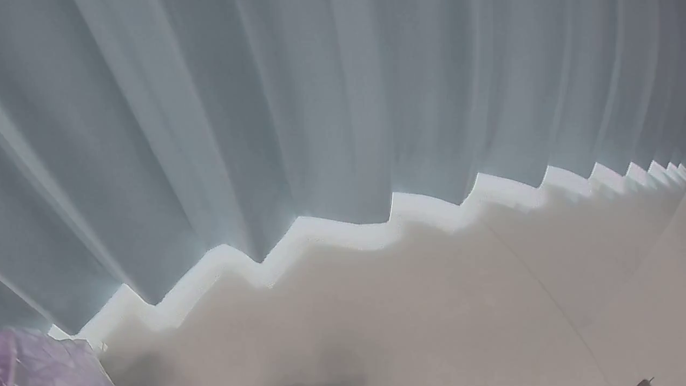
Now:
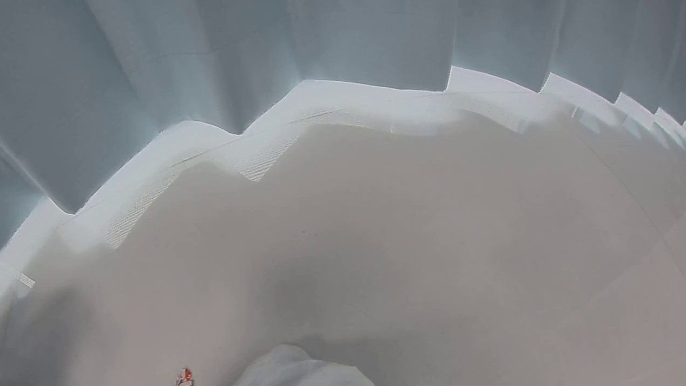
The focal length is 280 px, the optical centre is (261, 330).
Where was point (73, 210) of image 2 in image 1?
[154, 303]
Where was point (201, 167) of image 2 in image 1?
[235, 277]
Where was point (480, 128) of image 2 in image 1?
[416, 241]
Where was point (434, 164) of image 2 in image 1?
[376, 277]
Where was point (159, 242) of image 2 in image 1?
[213, 328]
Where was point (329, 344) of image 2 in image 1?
out of view
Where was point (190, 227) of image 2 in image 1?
[232, 320]
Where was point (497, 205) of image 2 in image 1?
[412, 302]
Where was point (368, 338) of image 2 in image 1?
[328, 384]
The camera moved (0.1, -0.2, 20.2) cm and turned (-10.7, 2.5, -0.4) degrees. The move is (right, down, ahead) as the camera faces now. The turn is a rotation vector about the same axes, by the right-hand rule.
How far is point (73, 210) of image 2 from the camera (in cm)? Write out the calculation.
Same point in image 1: (154, 303)
Lens distortion: too large to triangulate
Depth by eye ≈ 28.9 cm
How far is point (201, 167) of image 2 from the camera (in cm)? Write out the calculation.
Same point in image 1: (235, 277)
Lens distortion: too large to triangulate
Depth by eye ≈ 31.3 cm
